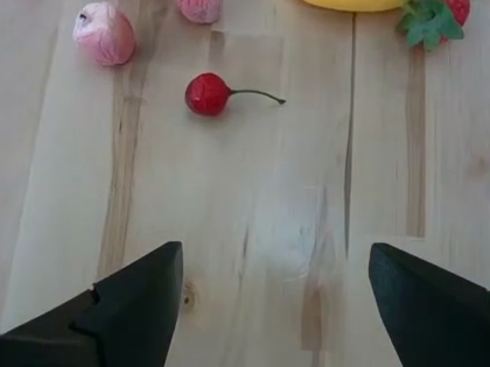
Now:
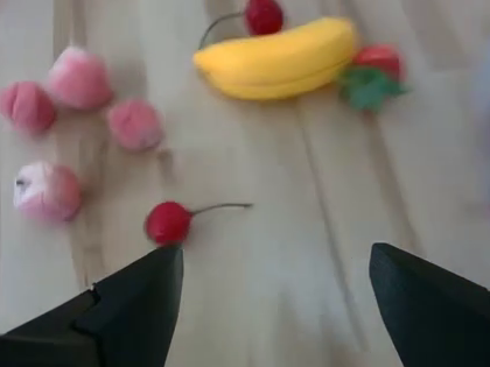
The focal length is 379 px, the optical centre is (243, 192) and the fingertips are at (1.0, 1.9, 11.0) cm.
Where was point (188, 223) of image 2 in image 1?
[226, 99]
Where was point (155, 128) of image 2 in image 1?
[217, 6]
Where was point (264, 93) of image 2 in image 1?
[327, 0]
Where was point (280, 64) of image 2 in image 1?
out of view
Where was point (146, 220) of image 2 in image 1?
[188, 84]
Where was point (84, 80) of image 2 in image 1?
out of view
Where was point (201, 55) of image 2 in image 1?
out of view
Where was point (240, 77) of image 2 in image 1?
out of view
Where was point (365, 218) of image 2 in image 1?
[384, 149]
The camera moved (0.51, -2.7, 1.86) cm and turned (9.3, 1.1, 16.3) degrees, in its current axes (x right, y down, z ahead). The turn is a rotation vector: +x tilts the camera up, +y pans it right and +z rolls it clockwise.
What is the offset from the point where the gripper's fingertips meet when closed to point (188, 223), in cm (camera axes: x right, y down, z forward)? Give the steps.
Same point in image 1: (226, 99)
Lens distortion: small
Without the rotation = (226, 99) rotated by (-9.3, -1.1, -16.3) degrees = (203, 171)
Disparity in y = 171 − 223 = -52 px
Pixels from centre = 171 − 192 = -21 px
Depth = (focal length × move down − pixels from centre × move ahead) / disparity = (379 × (-2.7) − (-21) × 1.86) / (-52) = (-1023.3 − (-39.06)) / (-52) = -984.24 / (-52) = 18.9 cm
Right of the camera = (x − centre x) × depth / focal length = (188 − 243) × 18.9 / 379 = -2.7 cm
Down from the camera = (y − centre y) × depth / focal length = (223 − 192) × 18.9 / 379 = 1.5 cm
From the fingertips = (right, down, depth) − fingertips = (-2.7, 1.5, 18.9) − (1.0, 1.9, 11.0) = (-3.7, -0.4, 7.9) cm
If I closed now, would that point be between the fingertips? no
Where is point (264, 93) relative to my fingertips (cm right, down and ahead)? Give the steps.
Same point in image 1: (327, 0)
Lens distortion: small
Without the rotation = (327, 0) rotated by (-9.3, -1.1, -16.3) degrees = (269, 58)
Disparity in y = 58 − 93 = -35 px
Pixels from centre = 58 − 192 = -134 px
Depth = (focal length × move down − pixels from centre × move ahead) / disparity = (379 × (-2.7) − (-134) × 1.86) / (-35) = (-1023.3 − (-249.24)) / (-35) = -774.06 / (-35) = 22.1 cm
Right of the camera = (x − centre x) × depth / focal length = (264 − 243) × 22.1 / 379 = 1.2 cm
Down from the camera = (y − centre y) × depth / focal length = (93 − 192) × 22.1 / 379 = -5.8 cm
From the fingertips = (right, down, depth) − fingertips = (1.2, -5.8, 22.1) − (1.0, 1.9, 11.0) = (0.2, -7.7, 11.1) cm
If I closed now, would that point be between the fingertips? no
